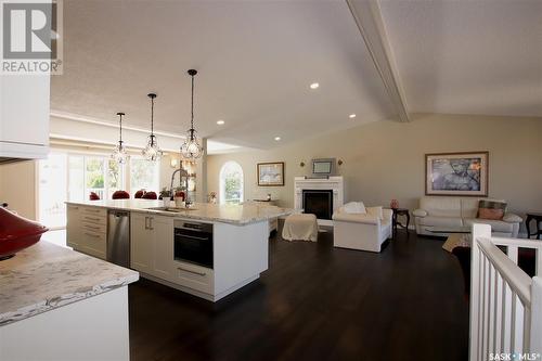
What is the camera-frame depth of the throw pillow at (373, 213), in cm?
511.3
